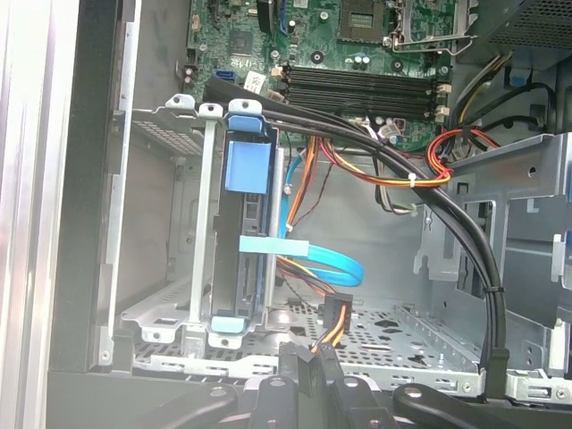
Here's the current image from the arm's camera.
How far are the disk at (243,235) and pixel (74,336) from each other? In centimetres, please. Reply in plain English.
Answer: roughly 9.5 cm
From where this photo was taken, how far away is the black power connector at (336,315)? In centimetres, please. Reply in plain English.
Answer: The camera is 19.8 cm from the black power connector at (336,315).
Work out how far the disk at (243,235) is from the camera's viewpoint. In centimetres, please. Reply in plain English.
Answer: It's 19.0 cm away.
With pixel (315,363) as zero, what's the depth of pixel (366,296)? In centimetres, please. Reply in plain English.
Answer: About 19.5 cm further away.
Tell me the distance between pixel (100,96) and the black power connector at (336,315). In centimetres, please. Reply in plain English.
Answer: I'd say 16.5 cm.
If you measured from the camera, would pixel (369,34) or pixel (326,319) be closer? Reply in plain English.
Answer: Closer: pixel (326,319)
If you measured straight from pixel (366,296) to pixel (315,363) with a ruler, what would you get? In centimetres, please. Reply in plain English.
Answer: It comes to 20.6 cm.
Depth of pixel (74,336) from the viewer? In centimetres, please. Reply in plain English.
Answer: Estimated at 16.8 cm.
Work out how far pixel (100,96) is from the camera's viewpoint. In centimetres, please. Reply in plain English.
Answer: Its depth is about 16.9 cm.
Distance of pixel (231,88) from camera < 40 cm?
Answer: yes
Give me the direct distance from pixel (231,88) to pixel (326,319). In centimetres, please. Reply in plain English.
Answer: Somewhere around 17.5 cm.
